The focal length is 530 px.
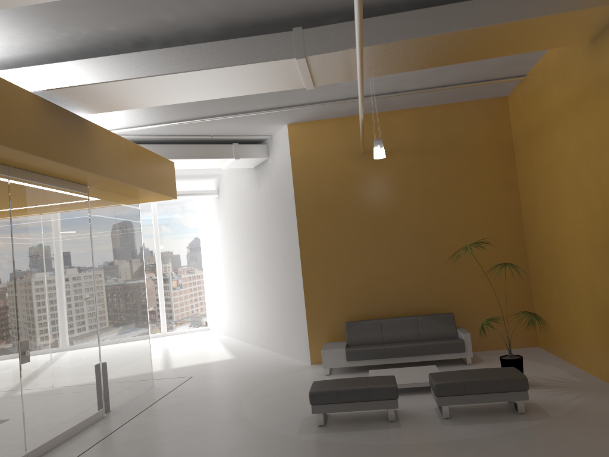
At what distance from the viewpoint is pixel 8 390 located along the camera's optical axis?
5.55 metres

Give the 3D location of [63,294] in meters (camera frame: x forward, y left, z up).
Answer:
(6.74, 3.08, -0.85)

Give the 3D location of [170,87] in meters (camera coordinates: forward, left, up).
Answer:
(6.08, 1.55, 1.62)

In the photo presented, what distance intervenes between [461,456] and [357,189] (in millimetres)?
5710

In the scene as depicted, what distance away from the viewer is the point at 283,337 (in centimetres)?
1090

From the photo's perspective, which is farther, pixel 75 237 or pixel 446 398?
pixel 75 237

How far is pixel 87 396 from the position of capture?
23.1 ft

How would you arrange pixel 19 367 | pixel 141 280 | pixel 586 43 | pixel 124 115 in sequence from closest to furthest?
pixel 19 367 < pixel 586 43 < pixel 124 115 < pixel 141 280

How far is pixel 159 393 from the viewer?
28.1 ft

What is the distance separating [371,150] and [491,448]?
6.01m

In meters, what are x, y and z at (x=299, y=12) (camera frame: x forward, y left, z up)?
(5.56, 0.05, 2.27)

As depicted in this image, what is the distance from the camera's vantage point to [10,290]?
5.75m

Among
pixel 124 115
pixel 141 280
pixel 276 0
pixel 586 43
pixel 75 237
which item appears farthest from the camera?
pixel 141 280

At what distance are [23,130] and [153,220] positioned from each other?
1141 cm

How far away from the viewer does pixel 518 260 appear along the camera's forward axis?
9.36 m

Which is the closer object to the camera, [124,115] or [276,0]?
[276,0]

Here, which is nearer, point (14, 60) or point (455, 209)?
point (14, 60)

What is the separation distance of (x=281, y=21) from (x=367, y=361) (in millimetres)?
5378

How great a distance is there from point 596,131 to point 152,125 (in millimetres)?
6739

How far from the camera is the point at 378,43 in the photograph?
542 centimetres

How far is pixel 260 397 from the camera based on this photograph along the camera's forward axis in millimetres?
7655

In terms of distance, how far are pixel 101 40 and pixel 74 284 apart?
318 centimetres

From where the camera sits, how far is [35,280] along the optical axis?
6.20 meters
